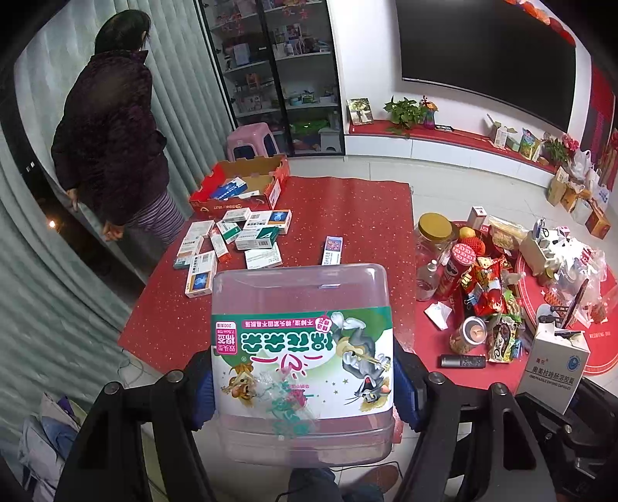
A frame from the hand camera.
depth from camera for the surface at (457,114)
The camera is 145.7 centimetres from the surface at (457,114).
Where along the depth axis is the surface at (452,159), counting from the camera?
I'd estimate 157.9 centimetres.
How far is the surface at (138,304) from where the picture was taken?
59.2 centimetres from the camera.
12 centimetres: is the surface at (314,340) farther than that from the camera? (Y/N)
N
Which sits closer to the camera, the surface at (351,413) or the surface at (391,183), in this frame?
That would be the surface at (351,413).
what is distance between the surface at (314,340) and the surface at (452,159)
Straight line: 215.7 centimetres.
I'd like the distance from the camera to the surface at (210,85).
133.5 centimetres or so.
